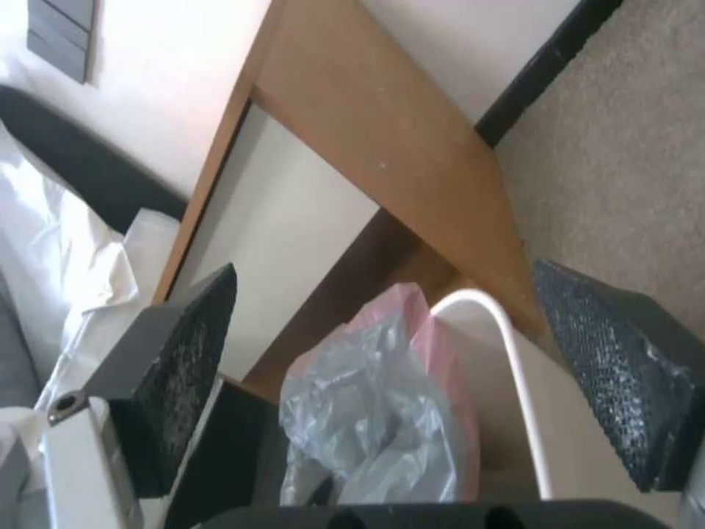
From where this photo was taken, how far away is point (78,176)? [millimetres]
Approx. 706 millimetres
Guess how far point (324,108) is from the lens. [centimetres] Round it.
Approx. 36 centimetres
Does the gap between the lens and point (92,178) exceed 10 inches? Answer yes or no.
Yes
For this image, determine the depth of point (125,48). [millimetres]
Approx. 622 millimetres
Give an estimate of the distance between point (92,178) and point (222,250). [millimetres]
Approx. 489 millimetres
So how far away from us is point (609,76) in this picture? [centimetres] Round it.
Approx. 54 centimetres
